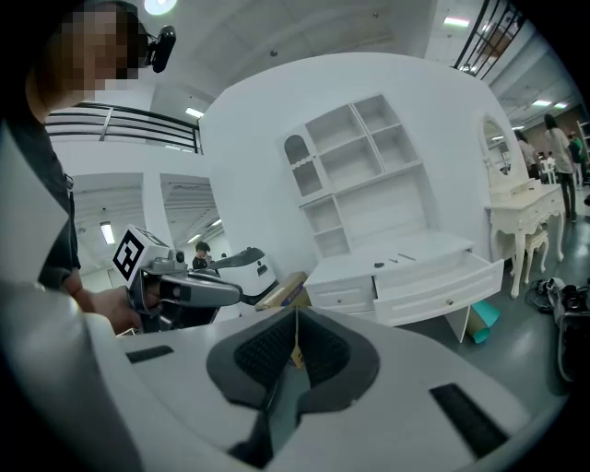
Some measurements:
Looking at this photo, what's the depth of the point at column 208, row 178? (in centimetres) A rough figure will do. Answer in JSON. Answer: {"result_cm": 196}
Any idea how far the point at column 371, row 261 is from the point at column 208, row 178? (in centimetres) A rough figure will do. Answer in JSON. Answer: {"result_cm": 248}
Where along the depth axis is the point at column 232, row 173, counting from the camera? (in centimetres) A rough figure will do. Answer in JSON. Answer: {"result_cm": 170}
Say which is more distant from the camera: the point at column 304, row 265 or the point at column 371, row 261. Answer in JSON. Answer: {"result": "point at column 304, row 265"}
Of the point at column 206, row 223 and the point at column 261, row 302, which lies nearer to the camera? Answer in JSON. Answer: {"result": "point at column 261, row 302"}
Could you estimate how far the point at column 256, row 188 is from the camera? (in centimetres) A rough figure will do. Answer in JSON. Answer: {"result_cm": 158}
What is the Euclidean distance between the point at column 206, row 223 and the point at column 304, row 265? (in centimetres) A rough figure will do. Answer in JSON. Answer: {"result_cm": 421}
